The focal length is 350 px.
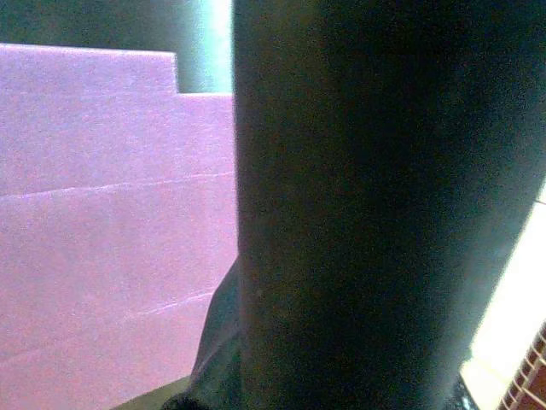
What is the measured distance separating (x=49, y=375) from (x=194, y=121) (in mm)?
296

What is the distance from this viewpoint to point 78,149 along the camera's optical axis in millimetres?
287

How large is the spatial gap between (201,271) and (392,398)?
0.354 m

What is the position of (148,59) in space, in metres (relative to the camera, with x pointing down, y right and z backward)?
(-0.119, -0.105, -0.290)

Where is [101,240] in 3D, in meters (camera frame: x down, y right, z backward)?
(0.037, -0.161, -0.324)

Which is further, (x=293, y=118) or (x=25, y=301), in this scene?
(x=25, y=301)

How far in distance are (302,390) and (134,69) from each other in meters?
0.294

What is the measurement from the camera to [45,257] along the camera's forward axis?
1.003ft

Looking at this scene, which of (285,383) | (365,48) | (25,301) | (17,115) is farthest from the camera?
(25,301)

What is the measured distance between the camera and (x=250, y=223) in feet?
0.184

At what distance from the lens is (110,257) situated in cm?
33.5

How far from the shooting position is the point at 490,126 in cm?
4.3

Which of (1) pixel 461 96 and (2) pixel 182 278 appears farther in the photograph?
(2) pixel 182 278

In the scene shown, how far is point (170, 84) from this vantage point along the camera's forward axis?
1.004 ft

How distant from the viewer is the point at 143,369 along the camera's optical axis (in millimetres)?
411

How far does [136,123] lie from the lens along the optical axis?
30.3 centimetres

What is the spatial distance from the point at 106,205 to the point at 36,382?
200 mm

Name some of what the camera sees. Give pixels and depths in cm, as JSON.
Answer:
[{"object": "dark stick", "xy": [357, 206], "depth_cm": 4.8}]
